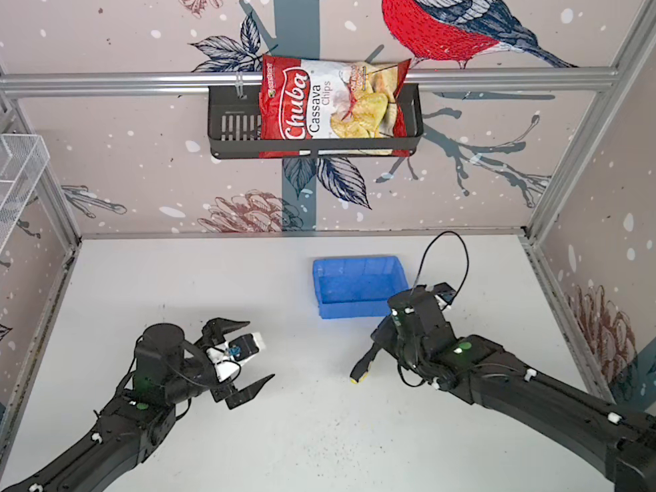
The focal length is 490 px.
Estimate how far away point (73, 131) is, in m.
1.054
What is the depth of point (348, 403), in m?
0.946
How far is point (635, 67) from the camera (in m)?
0.911
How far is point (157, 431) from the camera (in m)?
0.631
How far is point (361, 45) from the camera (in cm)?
92.6
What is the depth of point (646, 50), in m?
0.886
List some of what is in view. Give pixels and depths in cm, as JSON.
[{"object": "blue plastic bin", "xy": [346, 288], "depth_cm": 110.6}, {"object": "red cassava chips bag", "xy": [303, 98], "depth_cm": 89.2}]
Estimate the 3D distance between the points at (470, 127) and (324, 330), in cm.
54.3
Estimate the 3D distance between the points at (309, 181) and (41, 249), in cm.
66.0
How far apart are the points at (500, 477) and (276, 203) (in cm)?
75.4
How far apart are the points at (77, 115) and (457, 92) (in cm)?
79.4
